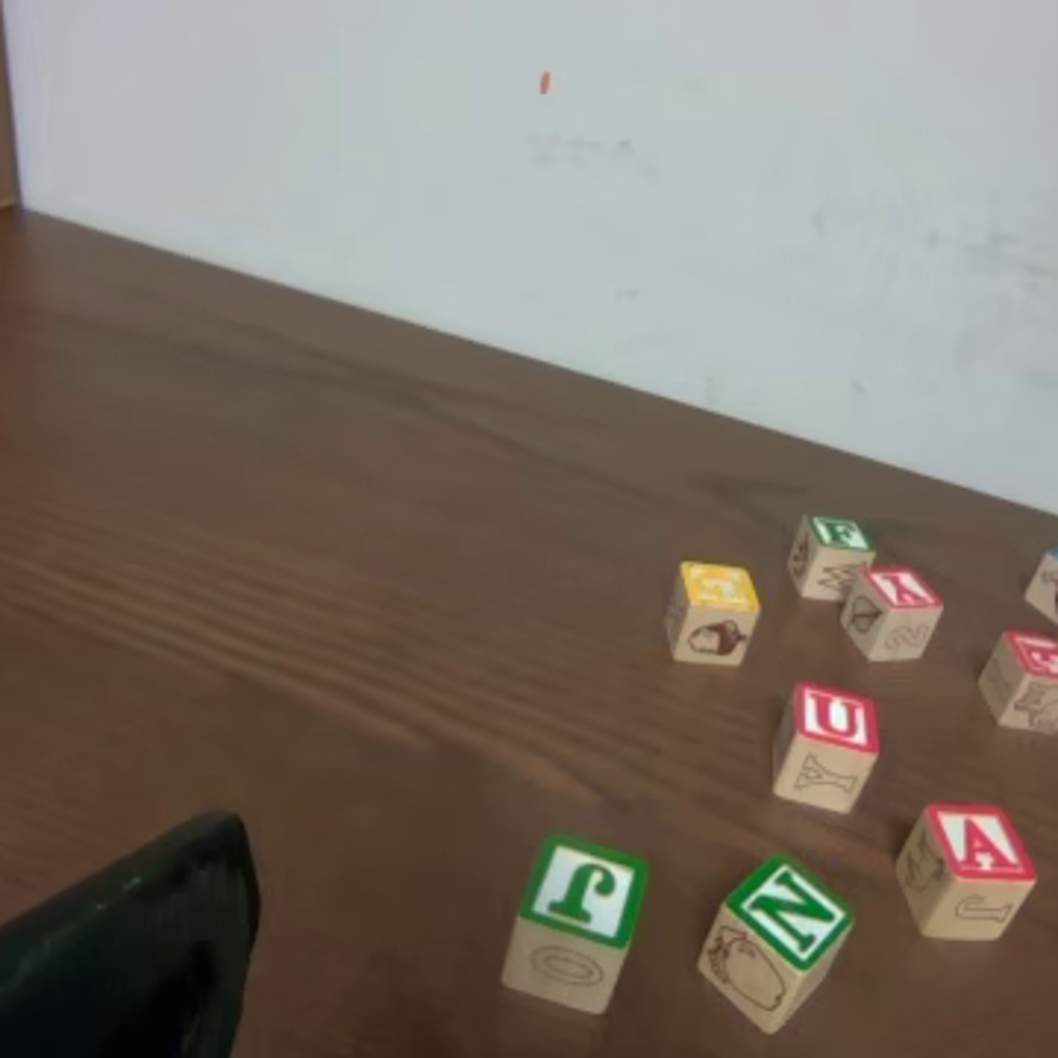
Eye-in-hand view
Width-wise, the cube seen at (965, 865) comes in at 4 cm.
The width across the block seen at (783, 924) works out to 4 cm.
